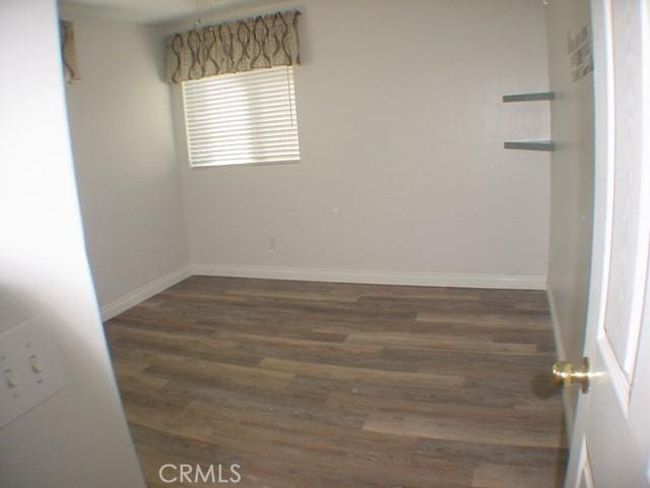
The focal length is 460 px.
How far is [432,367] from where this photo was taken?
2557 millimetres

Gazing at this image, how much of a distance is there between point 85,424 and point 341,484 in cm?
128

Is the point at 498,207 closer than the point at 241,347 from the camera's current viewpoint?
No

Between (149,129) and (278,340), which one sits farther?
(149,129)

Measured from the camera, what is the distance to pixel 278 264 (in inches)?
171

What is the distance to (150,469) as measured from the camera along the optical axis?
1.92 meters

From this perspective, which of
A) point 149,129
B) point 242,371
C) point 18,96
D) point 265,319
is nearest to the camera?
point 18,96

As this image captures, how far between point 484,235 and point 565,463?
2.11m

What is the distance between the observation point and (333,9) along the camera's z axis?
3684mm

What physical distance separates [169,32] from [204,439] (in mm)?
3630

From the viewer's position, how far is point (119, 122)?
3.77 meters

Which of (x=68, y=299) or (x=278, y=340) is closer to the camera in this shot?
(x=68, y=299)

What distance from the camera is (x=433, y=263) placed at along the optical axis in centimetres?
384

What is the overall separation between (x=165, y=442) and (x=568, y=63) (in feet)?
8.23

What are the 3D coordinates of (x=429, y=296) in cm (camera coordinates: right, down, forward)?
(82, 41, 365)

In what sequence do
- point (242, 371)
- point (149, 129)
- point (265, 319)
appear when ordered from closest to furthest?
1. point (242, 371)
2. point (265, 319)
3. point (149, 129)

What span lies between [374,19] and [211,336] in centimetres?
267

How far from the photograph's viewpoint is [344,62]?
12.3 ft

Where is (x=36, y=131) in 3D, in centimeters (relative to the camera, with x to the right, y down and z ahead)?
(-39, -15, 62)

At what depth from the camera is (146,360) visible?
2.88 metres

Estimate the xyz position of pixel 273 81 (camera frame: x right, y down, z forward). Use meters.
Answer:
(-0.44, -1.40, 4.01)

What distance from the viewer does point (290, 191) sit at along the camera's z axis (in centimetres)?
415

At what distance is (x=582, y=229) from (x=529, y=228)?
1694 mm
